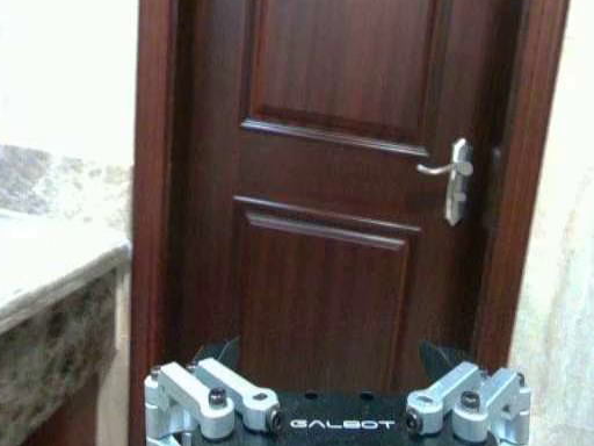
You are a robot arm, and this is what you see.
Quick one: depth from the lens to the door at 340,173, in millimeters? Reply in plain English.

The distance from the camera to the door at 340,173 is 897 millimeters.

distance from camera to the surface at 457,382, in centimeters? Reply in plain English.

The camera is separated from the surface at 457,382 by 14.1 centimeters.

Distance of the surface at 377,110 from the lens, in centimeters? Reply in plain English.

The surface at 377,110 sits 86.9 centimeters from the camera.

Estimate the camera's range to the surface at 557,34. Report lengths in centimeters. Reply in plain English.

The surface at 557,34 lies at roughly 70.0 centimeters from the camera.

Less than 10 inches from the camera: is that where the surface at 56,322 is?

No

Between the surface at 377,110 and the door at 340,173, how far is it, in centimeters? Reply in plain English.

The distance of the door at 340,173 from the surface at 377,110 is about 13.7 centimeters.

